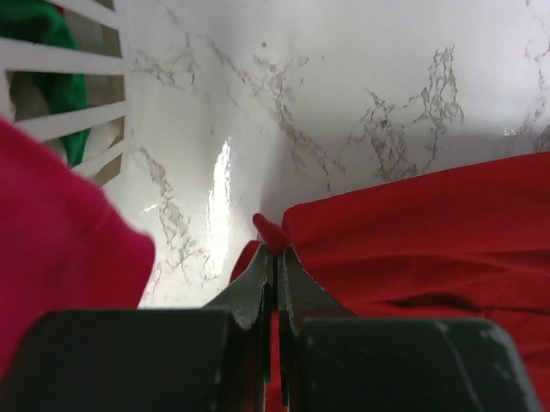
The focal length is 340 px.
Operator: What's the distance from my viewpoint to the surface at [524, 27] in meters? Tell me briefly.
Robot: Close to 0.198 m.
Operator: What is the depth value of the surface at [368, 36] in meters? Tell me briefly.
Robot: Maybe 0.200 m.
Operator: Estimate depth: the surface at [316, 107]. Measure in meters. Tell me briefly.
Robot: About 0.215 m.
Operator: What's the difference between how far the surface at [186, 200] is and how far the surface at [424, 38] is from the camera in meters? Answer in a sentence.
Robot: It's 0.038 m deeper.
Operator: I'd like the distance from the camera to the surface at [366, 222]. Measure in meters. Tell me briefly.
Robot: 0.195 m.
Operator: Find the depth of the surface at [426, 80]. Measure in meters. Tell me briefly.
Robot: Around 0.209 m.
